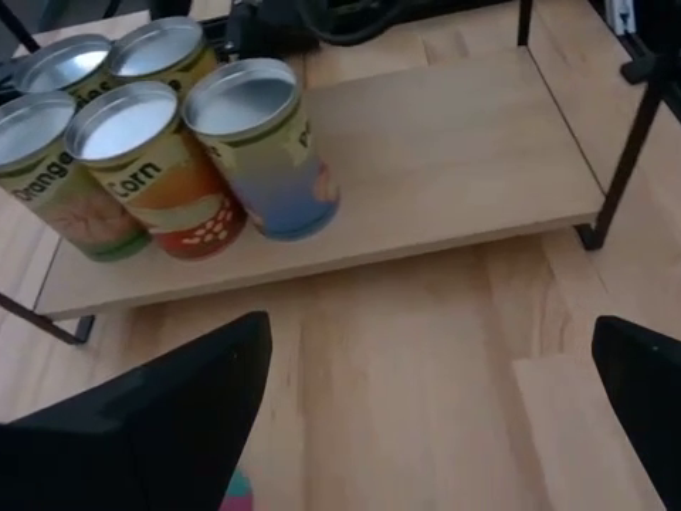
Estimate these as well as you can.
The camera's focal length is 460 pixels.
Operator: how long the blue-lidded can at (246, 115) is?
Options: 6.8 cm | 11.5 cm | 19.6 cm | 4.0 cm
Robot: 11.5 cm
Operator: would the blue-lidded can at (246, 115) be more than 2.8 cm across
Options: Yes | No
Robot: Yes
